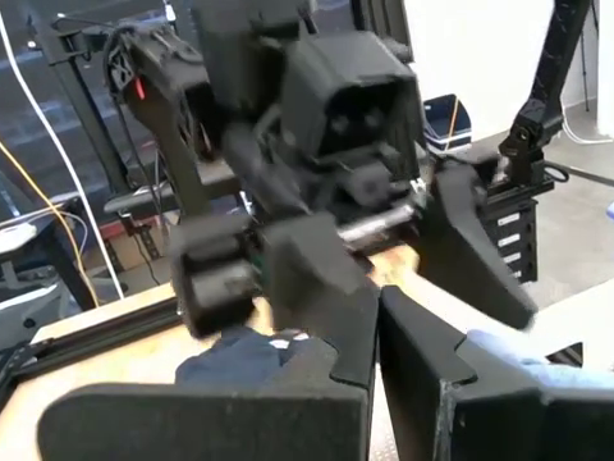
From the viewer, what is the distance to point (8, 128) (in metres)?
2.72

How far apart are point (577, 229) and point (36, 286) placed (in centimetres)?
338.9

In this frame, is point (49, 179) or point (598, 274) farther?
point (49, 179)

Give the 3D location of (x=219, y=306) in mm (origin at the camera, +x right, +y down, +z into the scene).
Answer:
(-34, 30, 165)

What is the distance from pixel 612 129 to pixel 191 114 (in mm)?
3585

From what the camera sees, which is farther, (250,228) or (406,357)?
(250,228)

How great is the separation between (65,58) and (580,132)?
346.4 cm

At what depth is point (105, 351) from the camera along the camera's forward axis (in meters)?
0.71

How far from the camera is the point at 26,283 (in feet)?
8.66

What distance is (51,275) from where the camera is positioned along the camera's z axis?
2.68m

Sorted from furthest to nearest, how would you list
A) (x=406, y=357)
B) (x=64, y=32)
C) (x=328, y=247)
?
1. (x=64, y=32)
2. (x=328, y=247)
3. (x=406, y=357)

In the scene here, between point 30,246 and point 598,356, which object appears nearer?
point 598,356

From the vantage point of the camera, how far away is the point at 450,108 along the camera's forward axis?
3.21 meters

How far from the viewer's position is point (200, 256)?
159 mm

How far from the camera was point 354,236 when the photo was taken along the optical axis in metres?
0.18

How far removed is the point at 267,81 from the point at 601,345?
0.22 metres

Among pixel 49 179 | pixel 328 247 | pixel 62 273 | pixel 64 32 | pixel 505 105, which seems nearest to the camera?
pixel 328 247

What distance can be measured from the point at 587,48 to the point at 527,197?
3.46 m

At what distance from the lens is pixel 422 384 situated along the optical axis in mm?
64

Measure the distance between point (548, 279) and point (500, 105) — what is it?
2087 mm

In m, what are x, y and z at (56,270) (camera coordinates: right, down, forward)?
(-1.284, 0.208, 2.182)

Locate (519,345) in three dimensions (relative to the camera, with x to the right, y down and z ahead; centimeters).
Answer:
(10.7, 5.7, 20.1)

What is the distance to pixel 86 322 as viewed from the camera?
804 millimetres
